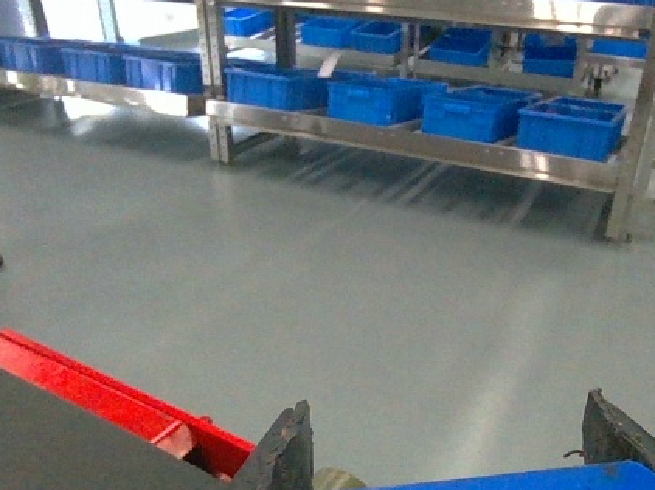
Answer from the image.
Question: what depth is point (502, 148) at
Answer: 96.6 in

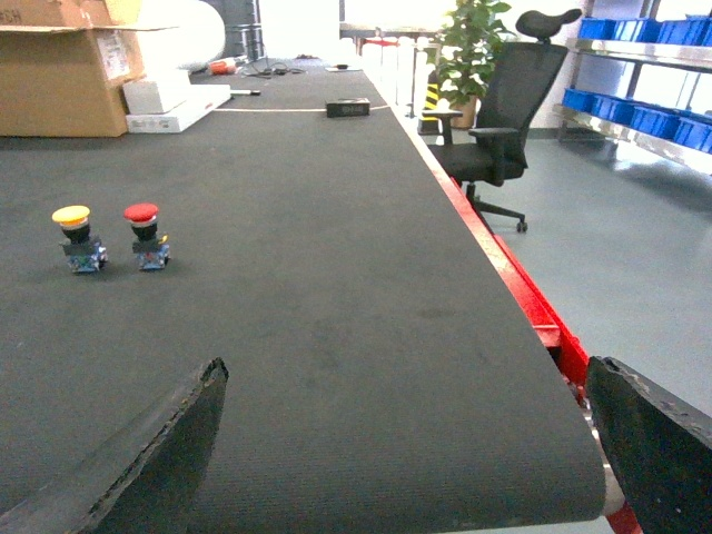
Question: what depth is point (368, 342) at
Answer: 17.7 in

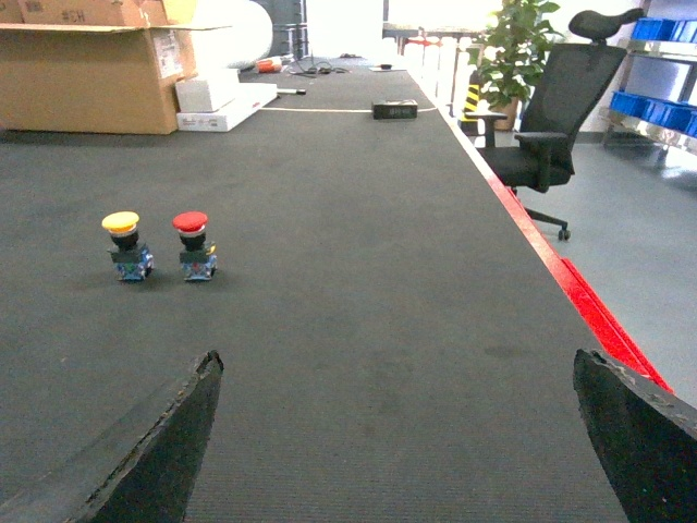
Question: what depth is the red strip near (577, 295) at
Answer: 20.7 in

